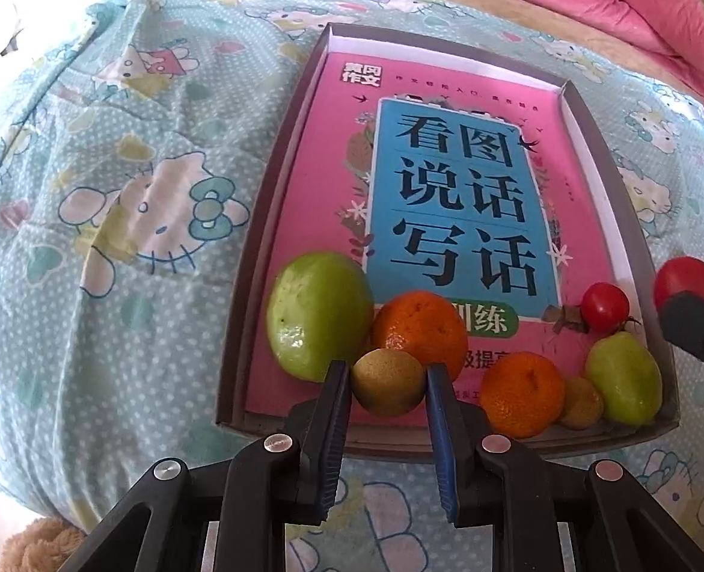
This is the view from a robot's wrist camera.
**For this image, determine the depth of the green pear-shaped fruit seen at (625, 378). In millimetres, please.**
136 millimetres

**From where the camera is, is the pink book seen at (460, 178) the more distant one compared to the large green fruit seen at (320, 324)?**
Yes

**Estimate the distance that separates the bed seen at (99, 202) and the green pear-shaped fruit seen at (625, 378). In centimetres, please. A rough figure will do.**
30 centimetres

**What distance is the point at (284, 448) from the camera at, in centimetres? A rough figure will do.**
8 centimetres

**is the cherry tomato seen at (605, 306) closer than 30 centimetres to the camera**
Yes

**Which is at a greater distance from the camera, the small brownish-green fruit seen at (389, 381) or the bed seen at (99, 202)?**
The bed

